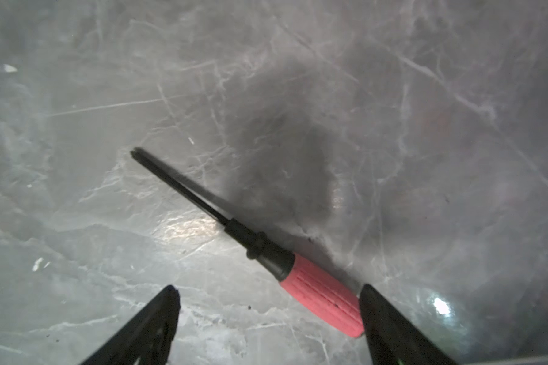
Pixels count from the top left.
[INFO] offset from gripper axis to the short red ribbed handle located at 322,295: Right 32 millimeters, down 16 millimeters
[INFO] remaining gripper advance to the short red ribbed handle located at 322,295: 10 millimeters
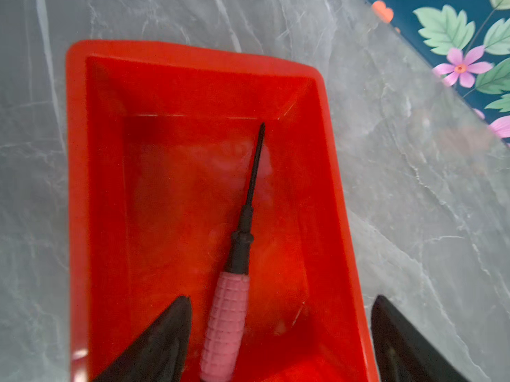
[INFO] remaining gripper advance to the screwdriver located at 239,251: 54 millimeters
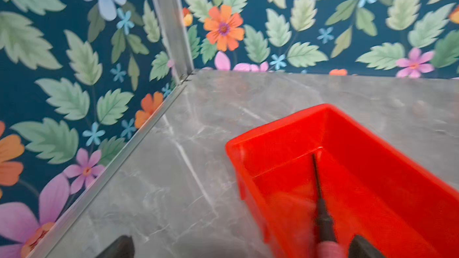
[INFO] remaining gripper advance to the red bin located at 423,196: 69 millimeters
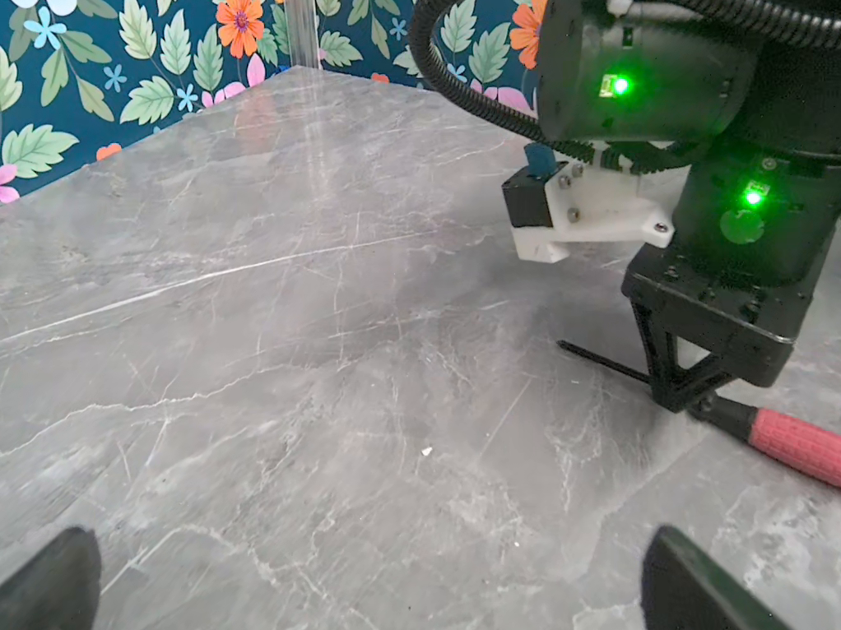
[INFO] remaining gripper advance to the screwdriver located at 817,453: 131 millimeters
